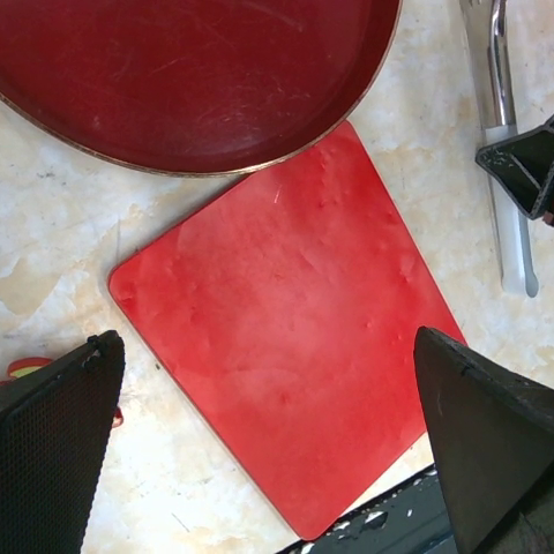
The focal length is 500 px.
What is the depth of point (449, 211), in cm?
40.3
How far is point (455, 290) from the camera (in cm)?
41.3
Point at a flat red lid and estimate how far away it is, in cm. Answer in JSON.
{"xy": [291, 346], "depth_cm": 35.1}
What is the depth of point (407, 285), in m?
0.385
